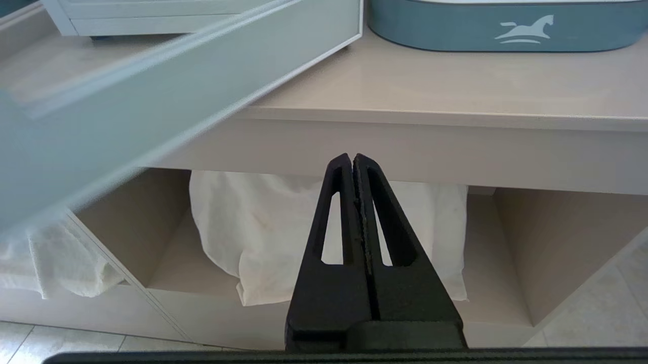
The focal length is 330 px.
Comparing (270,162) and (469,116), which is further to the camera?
(270,162)

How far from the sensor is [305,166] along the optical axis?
0.381 metres

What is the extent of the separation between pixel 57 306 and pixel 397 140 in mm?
1037

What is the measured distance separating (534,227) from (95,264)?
94.1 centimetres

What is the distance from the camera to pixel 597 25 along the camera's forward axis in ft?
1.143

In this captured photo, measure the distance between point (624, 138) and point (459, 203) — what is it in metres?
0.288

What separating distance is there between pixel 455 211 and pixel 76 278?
831 millimetres

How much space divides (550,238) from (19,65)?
33.30 inches

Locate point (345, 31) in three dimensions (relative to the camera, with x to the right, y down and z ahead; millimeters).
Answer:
(21, -158, 344)

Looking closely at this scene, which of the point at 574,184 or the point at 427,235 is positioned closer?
the point at 574,184

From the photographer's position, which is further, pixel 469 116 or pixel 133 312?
pixel 133 312

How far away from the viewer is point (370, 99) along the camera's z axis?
1.056 feet

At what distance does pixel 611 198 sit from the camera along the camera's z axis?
0.454 meters

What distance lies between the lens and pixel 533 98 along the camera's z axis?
0.314 meters

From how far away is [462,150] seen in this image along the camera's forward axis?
1.102 feet

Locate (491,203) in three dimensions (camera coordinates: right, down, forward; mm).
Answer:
(417, 55, 819)

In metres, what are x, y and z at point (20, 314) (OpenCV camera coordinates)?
(-0.913, 0.399, 0.985)

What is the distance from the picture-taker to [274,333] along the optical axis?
82.5 centimetres

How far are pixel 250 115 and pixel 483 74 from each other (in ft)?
0.813

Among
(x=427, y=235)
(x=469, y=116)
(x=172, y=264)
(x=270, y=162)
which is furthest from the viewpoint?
(x=172, y=264)

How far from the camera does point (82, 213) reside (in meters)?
0.539

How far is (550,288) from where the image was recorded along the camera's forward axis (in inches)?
23.03

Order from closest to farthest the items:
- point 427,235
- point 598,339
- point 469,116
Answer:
point 469,116 < point 427,235 < point 598,339
